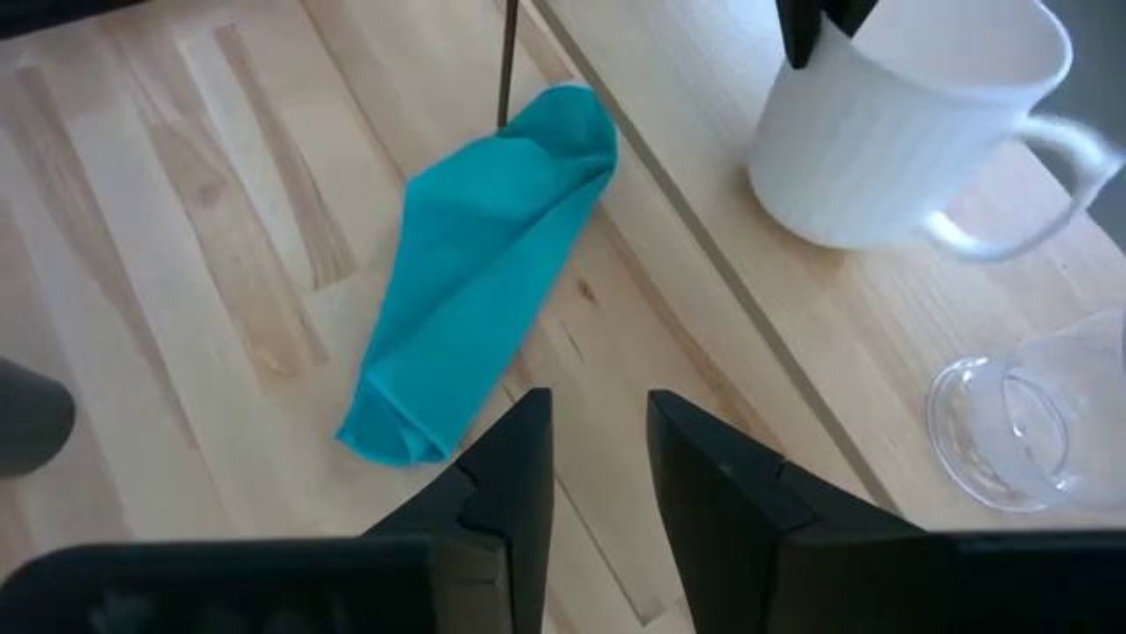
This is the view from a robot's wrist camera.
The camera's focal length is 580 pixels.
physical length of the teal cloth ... 29.7cm
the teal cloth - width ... 11.1cm
